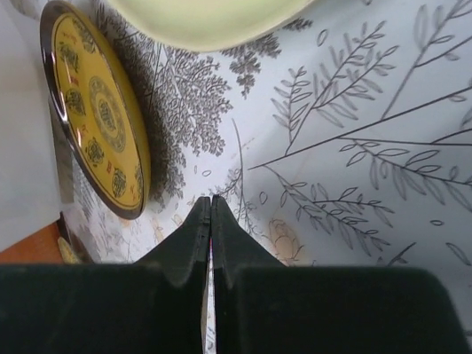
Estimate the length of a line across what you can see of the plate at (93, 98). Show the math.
Real size ~ 14.1 cm
Opposite edges: (54, 0), (139, 214)
Apparent size = sqrt((139 - 54)**2 + (214 - 0)**2) = 230 px
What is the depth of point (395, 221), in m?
0.102
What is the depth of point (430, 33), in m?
0.077
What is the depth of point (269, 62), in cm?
11.7
